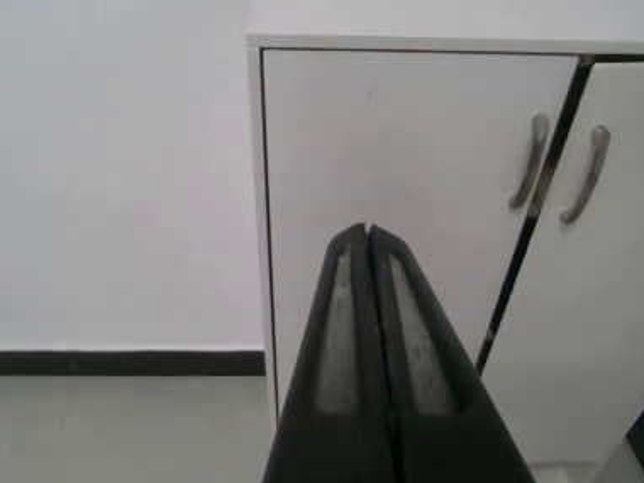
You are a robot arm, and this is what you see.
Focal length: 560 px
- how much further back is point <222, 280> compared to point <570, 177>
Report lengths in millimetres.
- Roughly 434 millimetres
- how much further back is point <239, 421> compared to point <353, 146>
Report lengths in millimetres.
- Roughly 547 millimetres
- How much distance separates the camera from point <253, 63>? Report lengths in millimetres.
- Roughly 398 millimetres
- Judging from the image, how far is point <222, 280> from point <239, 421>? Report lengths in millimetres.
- Roughly 276 millimetres
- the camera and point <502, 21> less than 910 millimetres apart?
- Yes
